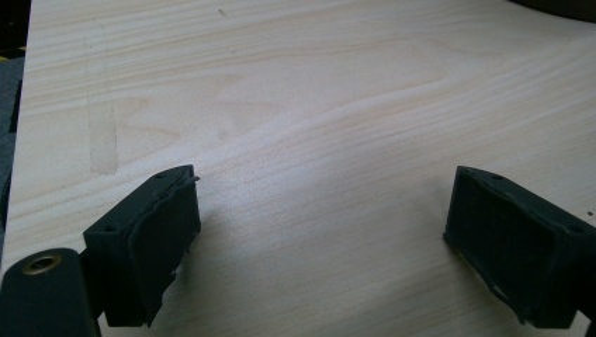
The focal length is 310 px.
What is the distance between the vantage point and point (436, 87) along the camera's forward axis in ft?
0.429

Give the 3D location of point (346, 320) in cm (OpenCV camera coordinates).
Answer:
(1.5, 4.5, 9.0)

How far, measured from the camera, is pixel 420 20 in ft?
0.497

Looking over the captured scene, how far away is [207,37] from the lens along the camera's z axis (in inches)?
5.73

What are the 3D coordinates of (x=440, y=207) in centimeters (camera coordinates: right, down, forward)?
(5.0, 1.4, 10.6)

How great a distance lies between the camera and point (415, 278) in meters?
0.095

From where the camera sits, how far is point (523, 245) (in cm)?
6.3

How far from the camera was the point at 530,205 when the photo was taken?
0.208 feet

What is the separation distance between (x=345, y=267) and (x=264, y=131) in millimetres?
59

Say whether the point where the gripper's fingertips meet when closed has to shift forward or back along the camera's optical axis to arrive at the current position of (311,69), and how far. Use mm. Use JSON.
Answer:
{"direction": "forward", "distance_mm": 23}

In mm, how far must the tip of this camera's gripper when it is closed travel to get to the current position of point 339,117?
30

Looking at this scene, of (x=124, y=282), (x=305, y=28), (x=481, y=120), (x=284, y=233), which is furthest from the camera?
(x=305, y=28)

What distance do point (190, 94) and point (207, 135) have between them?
23 mm

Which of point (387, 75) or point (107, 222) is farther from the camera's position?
point (387, 75)

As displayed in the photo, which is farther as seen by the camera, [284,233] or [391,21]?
[391,21]

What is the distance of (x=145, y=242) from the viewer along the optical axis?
63mm

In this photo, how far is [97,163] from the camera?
113mm

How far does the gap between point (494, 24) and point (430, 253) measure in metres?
0.124

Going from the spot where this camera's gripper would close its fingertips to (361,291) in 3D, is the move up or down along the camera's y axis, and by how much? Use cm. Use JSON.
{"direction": "down", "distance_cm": 3.1}

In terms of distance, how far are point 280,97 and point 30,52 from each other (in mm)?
121

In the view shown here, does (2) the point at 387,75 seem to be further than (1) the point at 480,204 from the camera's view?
Yes

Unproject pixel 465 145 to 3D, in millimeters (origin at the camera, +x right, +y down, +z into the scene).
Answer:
(66, -9, 118)

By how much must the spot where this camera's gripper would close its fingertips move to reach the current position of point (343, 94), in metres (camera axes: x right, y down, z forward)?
(0.009, -0.038, 0.017)

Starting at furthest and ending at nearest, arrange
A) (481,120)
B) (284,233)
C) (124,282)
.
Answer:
(481,120)
(284,233)
(124,282)

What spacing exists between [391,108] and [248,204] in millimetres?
70

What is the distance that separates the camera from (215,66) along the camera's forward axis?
0.137 metres

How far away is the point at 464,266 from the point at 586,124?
8.4cm
